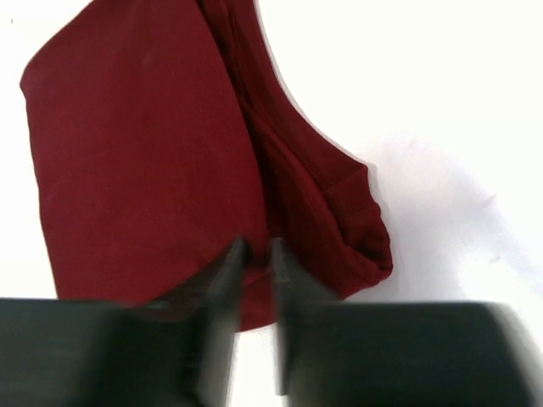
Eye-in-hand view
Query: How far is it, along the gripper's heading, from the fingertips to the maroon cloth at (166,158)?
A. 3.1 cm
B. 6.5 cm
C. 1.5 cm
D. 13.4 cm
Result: B. 6.5 cm
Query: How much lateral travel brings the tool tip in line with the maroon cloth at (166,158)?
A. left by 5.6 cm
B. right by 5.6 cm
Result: A. left by 5.6 cm
